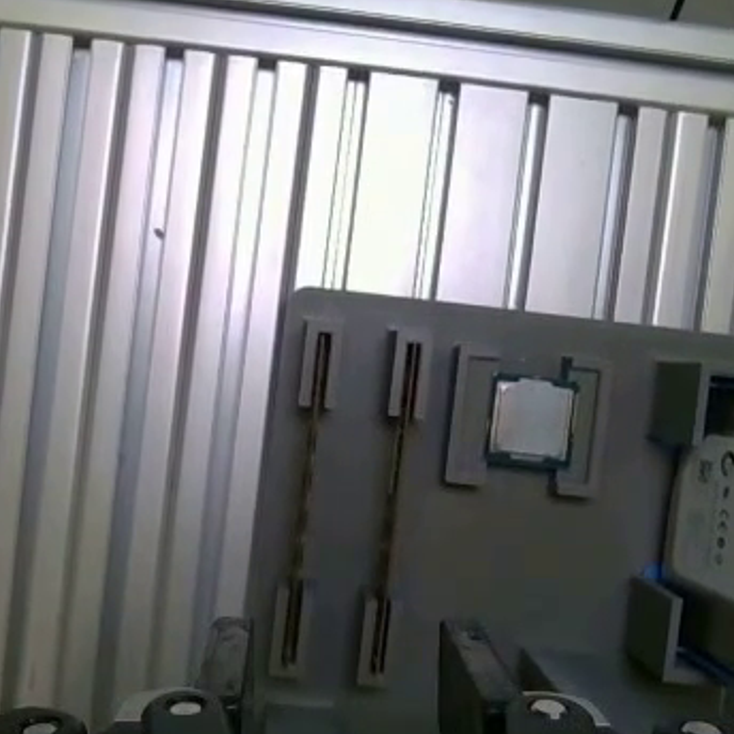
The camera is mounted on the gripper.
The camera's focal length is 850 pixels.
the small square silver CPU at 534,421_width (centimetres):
3
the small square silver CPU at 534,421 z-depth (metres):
0.35
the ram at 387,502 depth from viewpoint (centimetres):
36
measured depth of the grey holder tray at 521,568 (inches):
14
